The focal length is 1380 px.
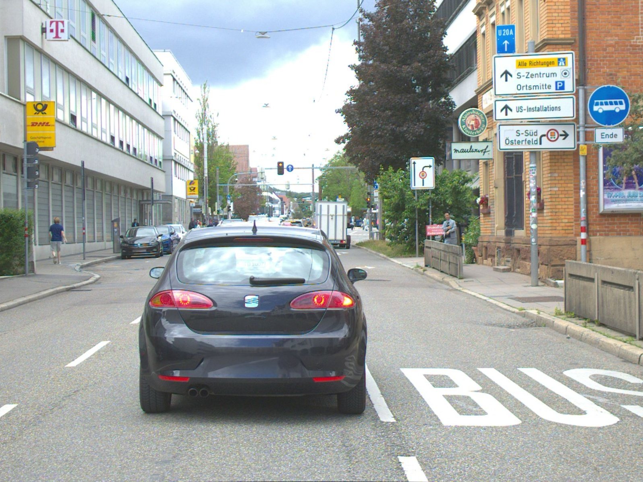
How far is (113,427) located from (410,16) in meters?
49.7

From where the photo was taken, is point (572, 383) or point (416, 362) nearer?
point (572, 383)

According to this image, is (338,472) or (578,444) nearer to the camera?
(338,472)

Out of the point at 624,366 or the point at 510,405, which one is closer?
the point at 510,405

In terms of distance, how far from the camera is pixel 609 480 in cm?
828

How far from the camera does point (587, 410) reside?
1141 cm

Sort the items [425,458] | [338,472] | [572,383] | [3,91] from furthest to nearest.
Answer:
1. [3,91]
2. [572,383]
3. [425,458]
4. [338,472]

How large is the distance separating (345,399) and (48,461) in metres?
2.21

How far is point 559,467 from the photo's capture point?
8866 millimetres

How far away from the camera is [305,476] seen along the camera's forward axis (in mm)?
8246

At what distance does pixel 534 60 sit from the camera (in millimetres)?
29724

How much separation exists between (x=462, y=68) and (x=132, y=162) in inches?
916

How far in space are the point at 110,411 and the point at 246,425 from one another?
1468 millimetres

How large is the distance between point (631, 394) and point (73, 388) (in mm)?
5111

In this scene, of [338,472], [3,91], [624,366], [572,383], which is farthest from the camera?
[3,91]

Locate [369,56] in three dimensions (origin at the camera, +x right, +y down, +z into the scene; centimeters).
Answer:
(241, -927, 6966)

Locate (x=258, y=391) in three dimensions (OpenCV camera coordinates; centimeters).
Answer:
(-44, 104, 958)

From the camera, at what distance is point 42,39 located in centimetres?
4982

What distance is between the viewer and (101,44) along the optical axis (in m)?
65.2

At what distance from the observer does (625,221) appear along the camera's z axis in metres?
30.3

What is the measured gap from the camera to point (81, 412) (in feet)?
36.5

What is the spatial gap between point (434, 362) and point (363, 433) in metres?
5.11

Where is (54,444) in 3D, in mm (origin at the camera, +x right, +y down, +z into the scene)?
(-1874, 1416, 9646)
